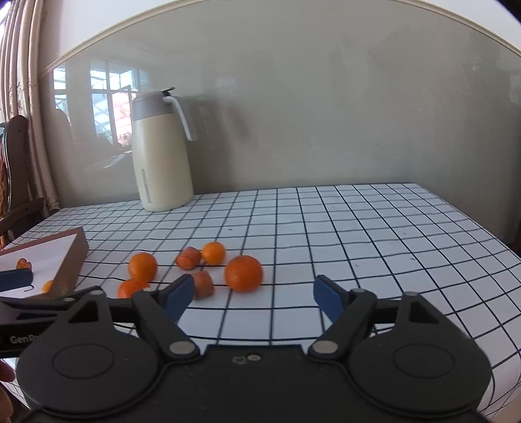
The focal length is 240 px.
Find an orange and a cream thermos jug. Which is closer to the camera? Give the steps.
Orange: at (243, 272), depth ≈ 25.1 cm
Cream thermos jug: at (161, 122), depth ≈ 47.2 cm
Comparison: 25.1 < 47.2
Closer to the camera: orange
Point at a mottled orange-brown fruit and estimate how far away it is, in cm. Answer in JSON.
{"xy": [142, 266], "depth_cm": 27.4}
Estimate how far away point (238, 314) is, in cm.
23.1
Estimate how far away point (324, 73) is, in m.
0.503
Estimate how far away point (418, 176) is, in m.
0.568
